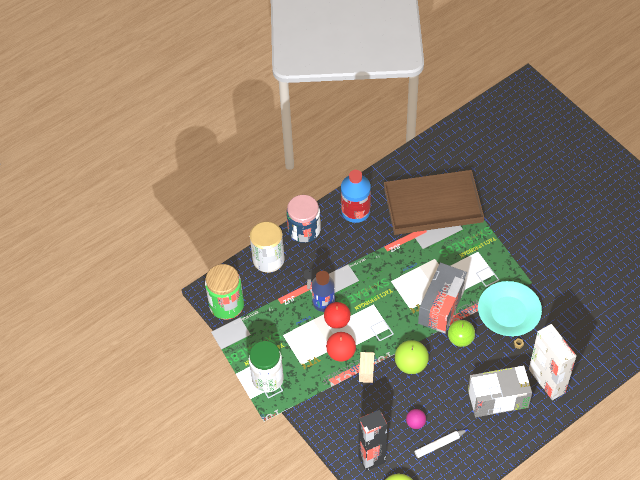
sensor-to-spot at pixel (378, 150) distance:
4.20m
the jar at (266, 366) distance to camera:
2.78m
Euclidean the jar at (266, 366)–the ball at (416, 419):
0.34m
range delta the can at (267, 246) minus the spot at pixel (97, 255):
-1.06m
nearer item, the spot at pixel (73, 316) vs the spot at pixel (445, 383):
The spot at pixel (445, 383)
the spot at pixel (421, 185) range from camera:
3.16m
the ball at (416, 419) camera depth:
2.79m
